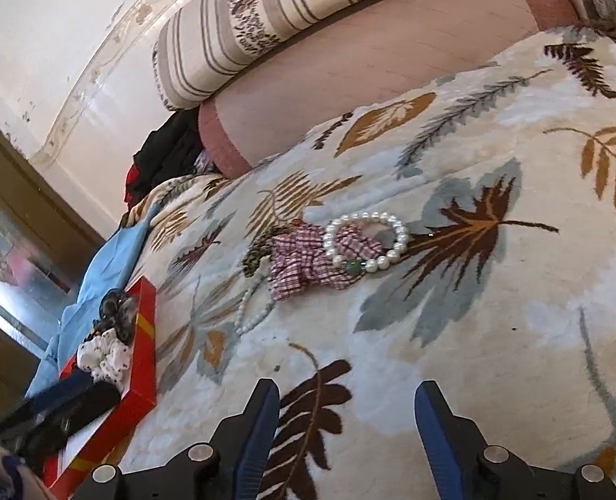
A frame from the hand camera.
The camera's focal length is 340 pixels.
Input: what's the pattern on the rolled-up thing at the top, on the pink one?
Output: It has dark stripes on cream, with a band of dark ornate print.
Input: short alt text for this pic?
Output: Hair accessories and beads on a bed
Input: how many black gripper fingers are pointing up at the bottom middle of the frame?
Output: two
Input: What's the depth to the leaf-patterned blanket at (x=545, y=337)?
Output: roughly 12.8 centimeters
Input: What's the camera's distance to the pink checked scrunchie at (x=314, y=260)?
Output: roughly 25.4 centimeters
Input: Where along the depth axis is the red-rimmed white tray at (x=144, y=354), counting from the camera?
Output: roughly 32.7 centimeters
